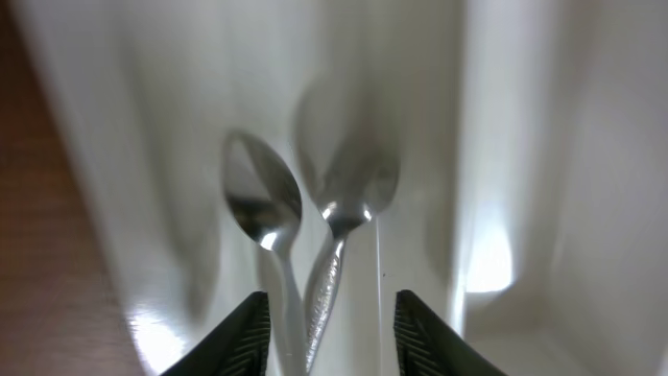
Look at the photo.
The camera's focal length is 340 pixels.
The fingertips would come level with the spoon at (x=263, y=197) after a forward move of 4.6 centimetres.
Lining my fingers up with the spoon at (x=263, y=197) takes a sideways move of 2.7 centimetres to the left.
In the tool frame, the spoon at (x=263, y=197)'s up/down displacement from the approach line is 1.1 centimetres up.
